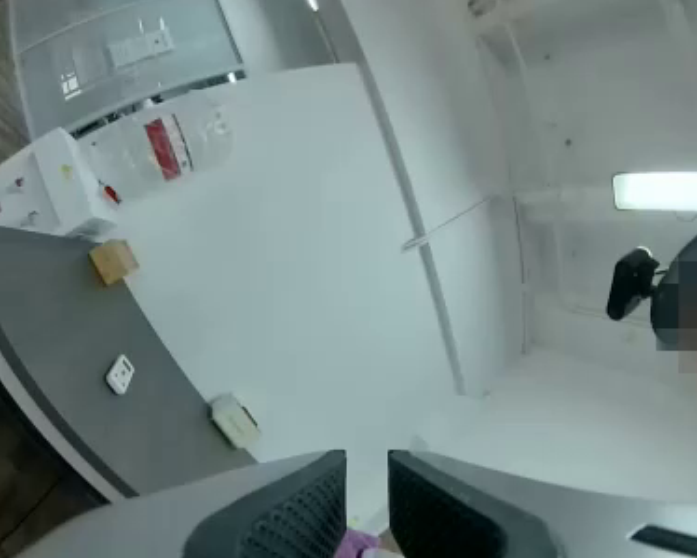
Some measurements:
Looking at this photo, what's the depth of point (332, 405)? 140 centimetres from the camera.
Does point (399, 372) fall at a range of less than 320 centimetres from the camera? Reply YES or NO. YES
Estimate how far point (500, 443) lies from point (371, 122) in the physical scene. About 219 centimetres.
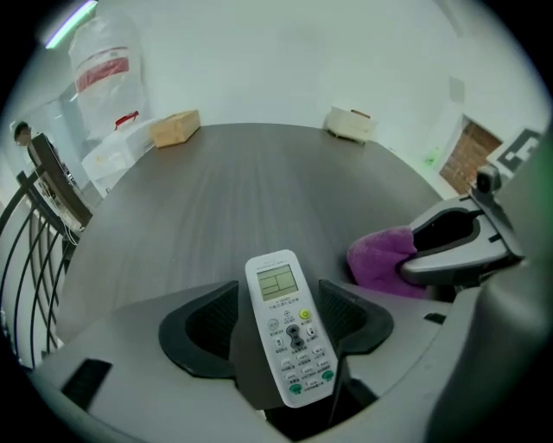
Looking at this photo, what's the depth of point (201, 220)? 16 centimetres from the camera.
Does point (308, 215) fall at a range of less than 8.2 centimetres from the camera? Reply YES or NO. NO
Estimate how far point (244, 165) lies from point (201, 220) in the physical scene. About 15 centimetres.
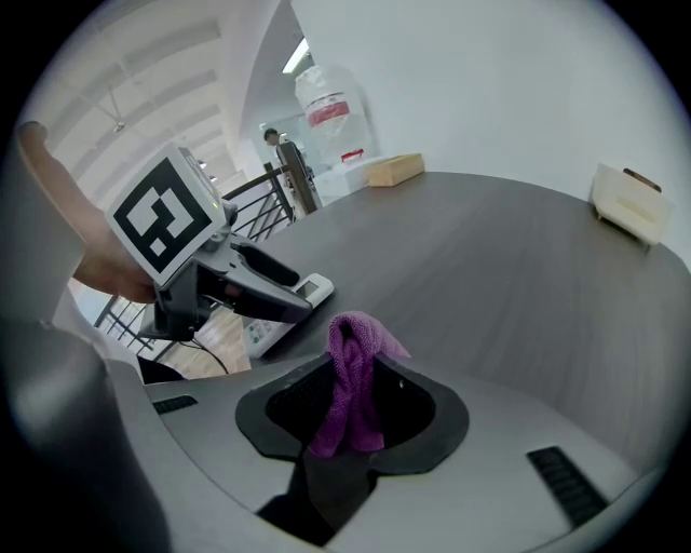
Looking at this photo, what's the depth of the bunched purple cloth located at (349, 353)? 10 centimetres from the camera.
Does point (438, 243) fall at a range of less than 52 centimetres from the camera? Reply YES or NO. YES
Estimate how far the bunched purple cloth located at (349, 353) lies from point (268, 275) in the physical scene. About 15 centimetres.
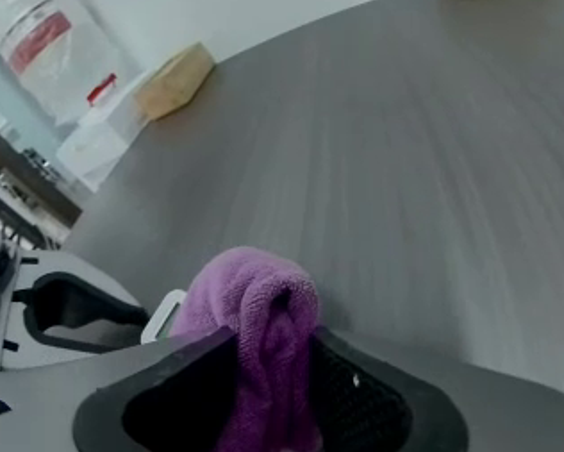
Looking at this photo, what's the depth of point (240, 320)? 11 centimetres from the camera.
Does the purple cloth located at (254, 299) fall at a range of less than 18 centimetres from the camera? Reply YES or NO. YES
Estimate how far point (199, 186) lies from the purple cloth located at (254, 299) in the physical scene. About 23 centimetres.
